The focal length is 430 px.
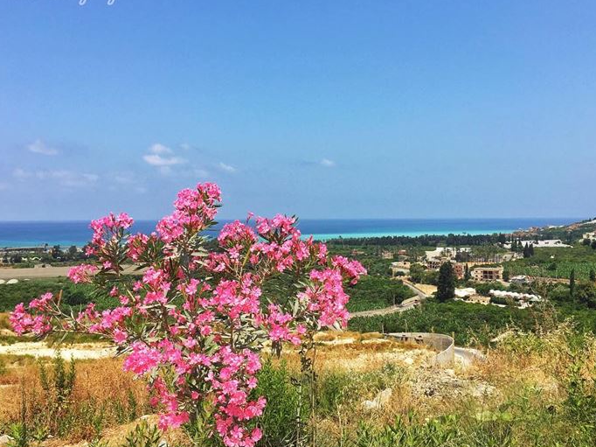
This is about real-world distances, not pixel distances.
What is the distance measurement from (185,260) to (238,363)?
2.82ft

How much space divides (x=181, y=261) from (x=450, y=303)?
60.4 m

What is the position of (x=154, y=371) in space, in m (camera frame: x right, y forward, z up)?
(-0.83, 2.51, -0.86)

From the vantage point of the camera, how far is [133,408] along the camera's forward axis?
18.7ft

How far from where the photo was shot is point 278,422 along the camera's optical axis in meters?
3.92

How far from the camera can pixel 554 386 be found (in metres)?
5.28

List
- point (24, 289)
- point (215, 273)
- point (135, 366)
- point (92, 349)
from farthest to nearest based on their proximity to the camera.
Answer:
point (24, 289) > point (92, 349) > point (215, 273) > point (135, 366)

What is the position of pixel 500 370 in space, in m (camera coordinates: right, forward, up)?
(3.08, 6.38, -2.25)

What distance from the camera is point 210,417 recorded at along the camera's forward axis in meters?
2.55

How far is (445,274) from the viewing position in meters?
71.1

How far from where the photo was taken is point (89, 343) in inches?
1000

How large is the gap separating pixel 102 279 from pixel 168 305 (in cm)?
64

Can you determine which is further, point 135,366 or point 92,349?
point 92,349

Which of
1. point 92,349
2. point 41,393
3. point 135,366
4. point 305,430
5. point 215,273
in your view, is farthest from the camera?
point 92,349

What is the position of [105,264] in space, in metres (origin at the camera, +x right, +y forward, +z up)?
(-1.29, 2.91, -0.28)

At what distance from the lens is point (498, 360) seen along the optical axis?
23.2 feet

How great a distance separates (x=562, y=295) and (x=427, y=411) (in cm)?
5716

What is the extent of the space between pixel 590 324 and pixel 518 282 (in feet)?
258

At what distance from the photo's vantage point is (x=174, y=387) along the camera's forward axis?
268cm

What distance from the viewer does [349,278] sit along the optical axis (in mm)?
3011

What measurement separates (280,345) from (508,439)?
1.79m

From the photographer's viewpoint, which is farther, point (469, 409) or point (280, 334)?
point (469, 409)

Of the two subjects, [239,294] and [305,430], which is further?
[305,430]
